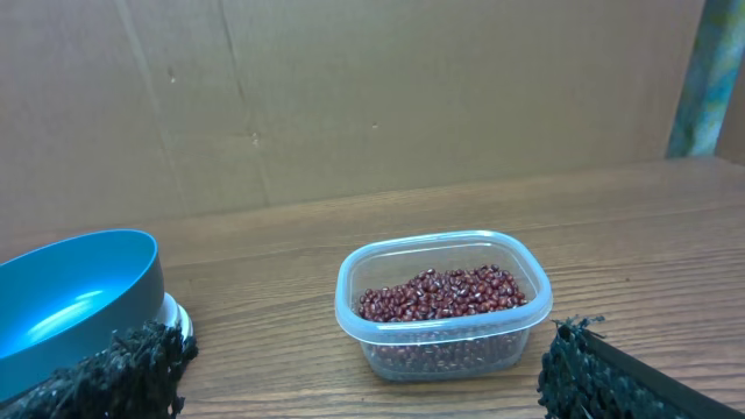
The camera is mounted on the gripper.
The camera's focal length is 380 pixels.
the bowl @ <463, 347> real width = 15.0 centimetres.
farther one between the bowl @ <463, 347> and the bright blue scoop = The bright blue scoop.
